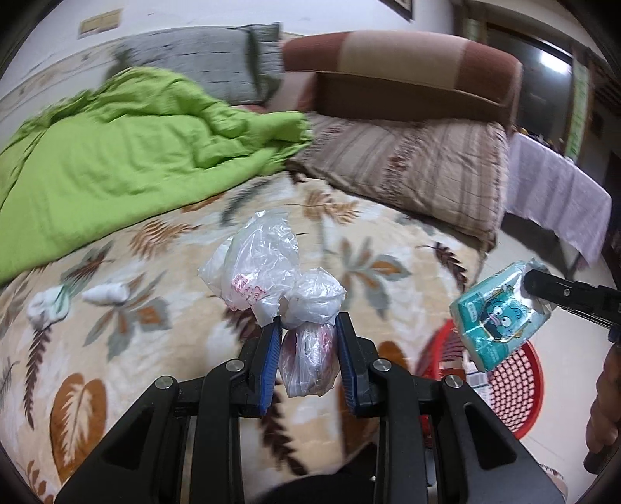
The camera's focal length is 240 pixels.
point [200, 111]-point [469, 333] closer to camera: Point [469, 333]
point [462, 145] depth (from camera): 43.8 centimeters
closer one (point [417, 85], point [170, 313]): Point [170, 313]
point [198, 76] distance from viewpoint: 57.6 centimeters
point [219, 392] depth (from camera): 6.3 centimeters
